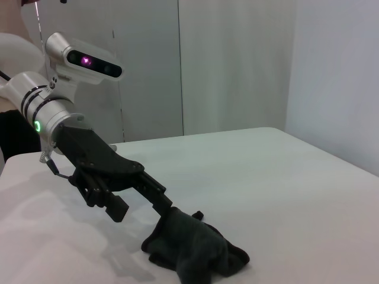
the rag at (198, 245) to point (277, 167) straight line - 0.312 m.
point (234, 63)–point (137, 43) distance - 0.411 m.
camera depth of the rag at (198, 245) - 0.352 m.
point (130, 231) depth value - 0.441 m.
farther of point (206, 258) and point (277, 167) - Point (277, 167).
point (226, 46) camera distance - 1.127 m.
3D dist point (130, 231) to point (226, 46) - 0.821 m.
